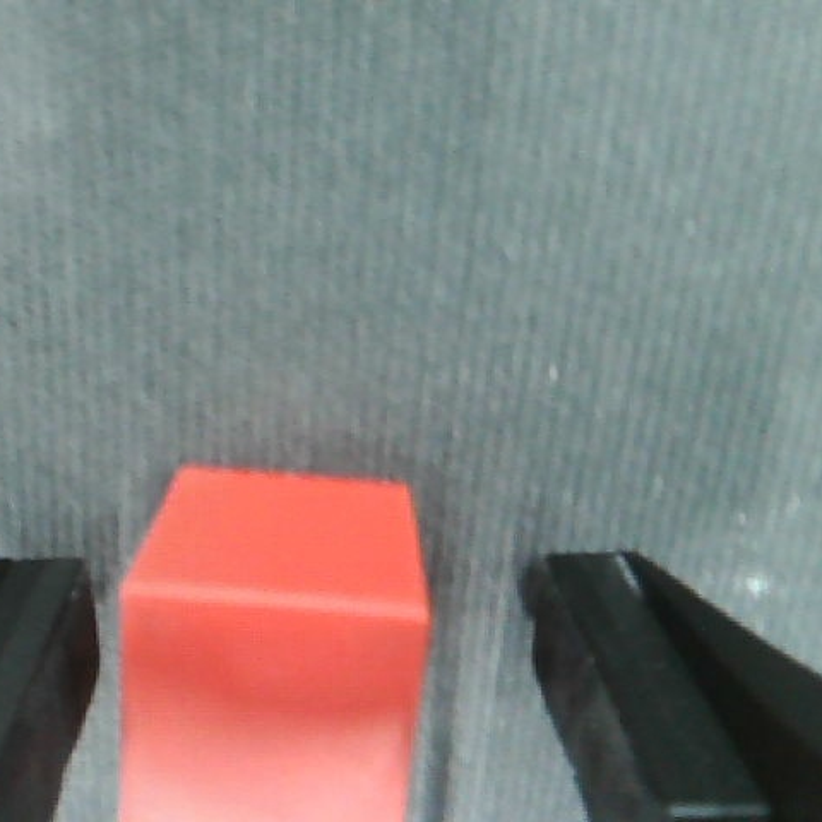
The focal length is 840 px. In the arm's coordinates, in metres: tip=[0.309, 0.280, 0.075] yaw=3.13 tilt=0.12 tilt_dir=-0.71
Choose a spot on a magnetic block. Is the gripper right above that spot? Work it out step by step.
Magnetic block: at (276, 612)
Spot straight below the gripper: (306, 591)
Error right in the picture: about -0.001 m
Error up in the picture: about 0.015 m, after correcting for the viewing angle (in raw pixels, the point is below the landing spot)
Picture right, in the arm's axes = (cos(yaw), sin(yaw)) = (cos(3.13), sin(3.13)) = (-1.000, 0.012)
Picture up, in the arm's axes = (-sin(yaw), cos(yaw)) = (-0.012, -1.000)
Move = error right * picture right + error up * picture up = -0.001 * (-1.000, 0.012) + 0.015 * (-0.012, -1.000) = (0.001, -0.015) m
New position = tip + move = (0.309, 0.280) + (0.001, -0.015) = (0.310, 0.265) m
Distance to move = sqrt(0.001^2 + (-0.015)^2) = 0.015 m
Lined up (within 0.02 m)? 0.015 < 0.02, so yes
